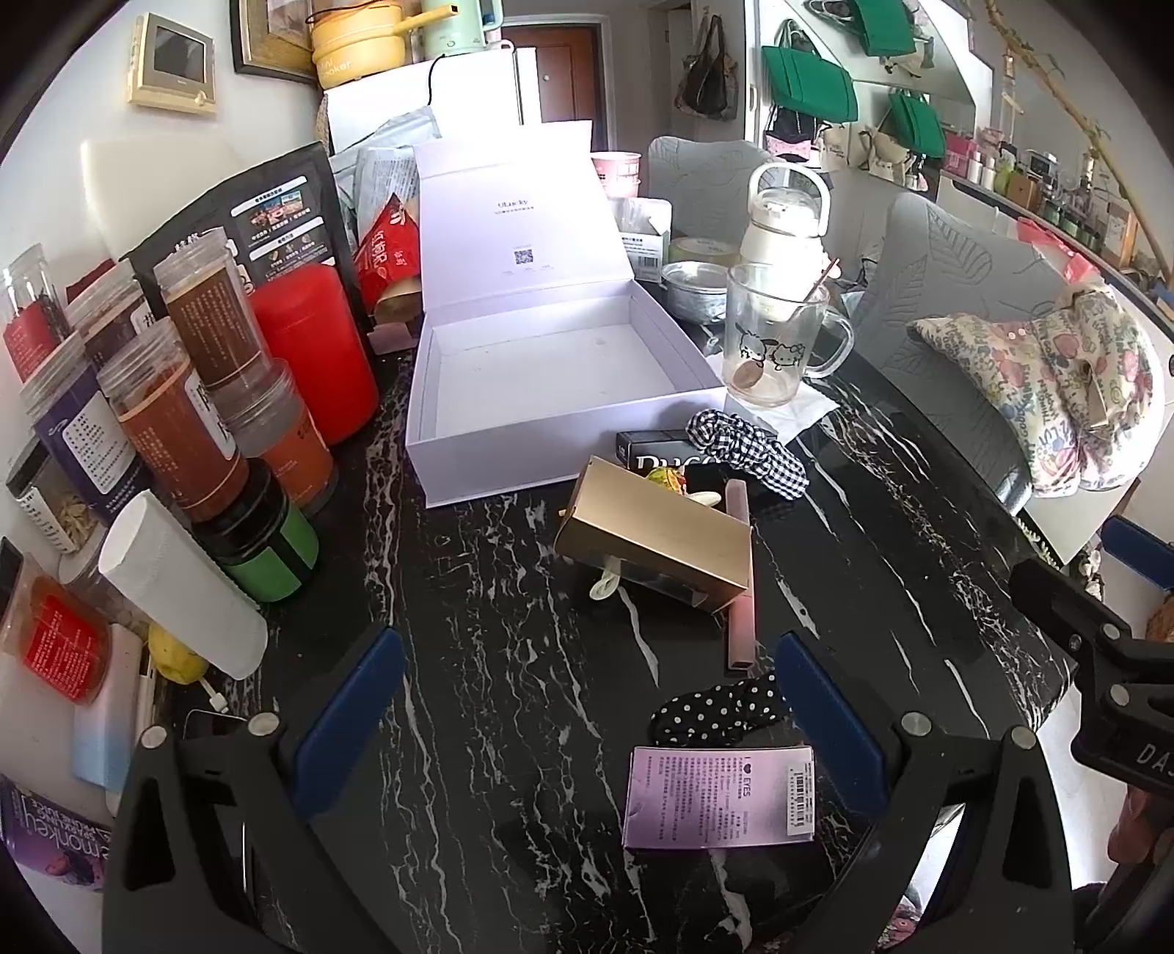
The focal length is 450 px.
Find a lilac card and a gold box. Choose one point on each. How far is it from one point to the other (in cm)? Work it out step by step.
Lilac card: at (687, 796), depth ~ 16.5 cm
Gold box: at (625, 525), depth ~ 21.8 cm
Difference in the image plane ~ 12.2 cm
Depth difference = 21.8 - 16.5 = 5.3 cm
Distance = sqrt(difference in the image plane**2 + depth difference**2) = sqrt(12.2**2 + 5.3**2) = 13.3 cm
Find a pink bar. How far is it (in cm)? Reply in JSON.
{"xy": [743, 637], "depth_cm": 22.2}
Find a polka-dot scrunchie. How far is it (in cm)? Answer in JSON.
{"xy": [715, 717], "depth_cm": 18.7}
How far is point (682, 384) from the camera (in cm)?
37.1
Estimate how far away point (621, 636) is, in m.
0.24
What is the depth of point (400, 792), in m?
0.18
